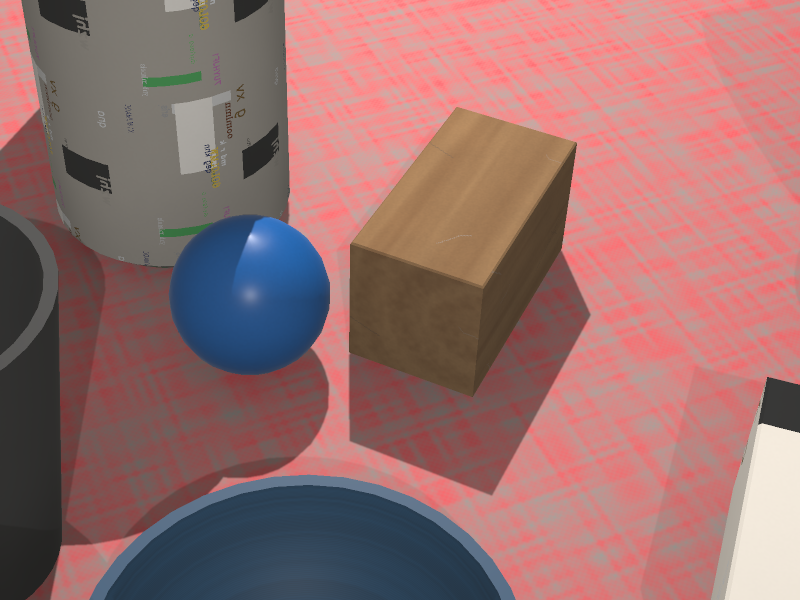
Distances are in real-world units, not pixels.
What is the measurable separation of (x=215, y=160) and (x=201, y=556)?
0.119m

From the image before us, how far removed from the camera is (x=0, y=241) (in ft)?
0.996

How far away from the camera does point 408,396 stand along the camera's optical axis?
0.377 metres

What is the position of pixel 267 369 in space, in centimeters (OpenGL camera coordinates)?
(-3.5, -1.8, -36.7)

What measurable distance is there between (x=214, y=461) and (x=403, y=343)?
2.34 inches

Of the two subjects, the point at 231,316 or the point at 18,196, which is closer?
the point at 231,316

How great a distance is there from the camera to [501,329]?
38.3 cm

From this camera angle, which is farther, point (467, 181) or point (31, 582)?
point (467, 181)

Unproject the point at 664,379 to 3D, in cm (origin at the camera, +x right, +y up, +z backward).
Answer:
(7.3, -2.2, -38.5)

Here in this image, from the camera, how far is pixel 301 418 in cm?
37.0

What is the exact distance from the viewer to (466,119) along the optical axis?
402 millimetres

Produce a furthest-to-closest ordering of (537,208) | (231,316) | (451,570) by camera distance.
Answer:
(537,208) → (231,316) → (451,570)

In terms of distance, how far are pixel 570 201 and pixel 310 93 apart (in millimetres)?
101

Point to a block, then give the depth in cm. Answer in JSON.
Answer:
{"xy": [459, 249], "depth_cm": 36.0}

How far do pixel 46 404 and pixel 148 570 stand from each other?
4.4 cm

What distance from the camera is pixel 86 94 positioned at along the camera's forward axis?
0.367 metres

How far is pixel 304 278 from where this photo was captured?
1.178 ft

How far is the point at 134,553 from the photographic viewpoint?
0.301 meters
